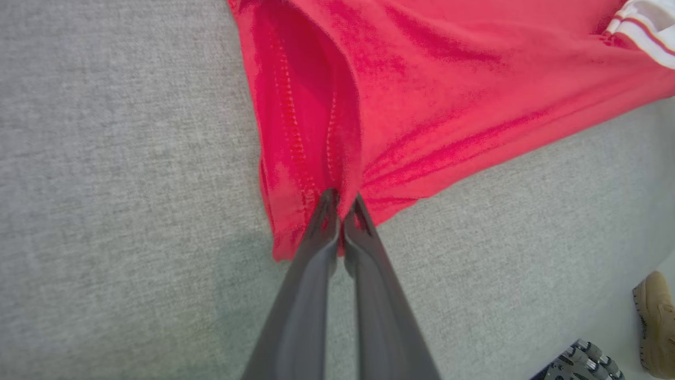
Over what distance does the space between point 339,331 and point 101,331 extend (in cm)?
8.5

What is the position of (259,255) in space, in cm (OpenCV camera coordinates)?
(-3.0, 2.5, 10.3)

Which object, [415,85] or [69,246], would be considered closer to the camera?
[69,246]

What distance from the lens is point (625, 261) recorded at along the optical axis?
7.67 inches

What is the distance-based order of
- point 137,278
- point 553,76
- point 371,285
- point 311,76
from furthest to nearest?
point 553,76 → point 311,76 → point 137,278 → point 371,285

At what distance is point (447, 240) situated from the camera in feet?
0.44

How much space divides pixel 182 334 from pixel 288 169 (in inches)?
2.82

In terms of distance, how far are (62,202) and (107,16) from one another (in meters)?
0.07

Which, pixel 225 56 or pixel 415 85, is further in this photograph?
pixel 415 85

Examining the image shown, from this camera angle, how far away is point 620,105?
192mm

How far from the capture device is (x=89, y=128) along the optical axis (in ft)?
0.29

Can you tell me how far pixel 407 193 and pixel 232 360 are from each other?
0.10 m

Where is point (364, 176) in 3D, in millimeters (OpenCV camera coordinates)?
(12, -6, 120)

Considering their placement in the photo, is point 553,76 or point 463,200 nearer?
point 463,200

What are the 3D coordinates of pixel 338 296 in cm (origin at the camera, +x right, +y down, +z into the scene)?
(0.0, 4.4, 11.2)

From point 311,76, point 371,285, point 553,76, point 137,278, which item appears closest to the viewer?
point 371,285

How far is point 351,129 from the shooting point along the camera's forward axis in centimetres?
11.3

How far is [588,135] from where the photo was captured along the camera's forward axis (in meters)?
0.18

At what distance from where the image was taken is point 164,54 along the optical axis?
0.327 ft

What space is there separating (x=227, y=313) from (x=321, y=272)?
0.170ft

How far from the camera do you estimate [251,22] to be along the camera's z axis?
0.355ft

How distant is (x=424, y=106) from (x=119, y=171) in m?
0.13

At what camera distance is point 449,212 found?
0.13 m
